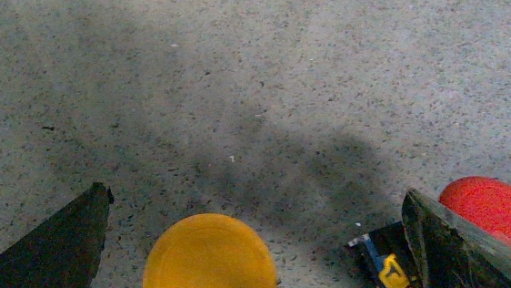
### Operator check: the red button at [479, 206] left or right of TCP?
Right

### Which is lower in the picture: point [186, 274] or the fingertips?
Point [186, 274]

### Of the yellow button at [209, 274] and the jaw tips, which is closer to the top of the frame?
The jaw tips

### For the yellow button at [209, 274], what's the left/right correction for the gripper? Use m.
Left: 0.012 meters

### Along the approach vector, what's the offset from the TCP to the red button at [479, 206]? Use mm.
10 millimeters

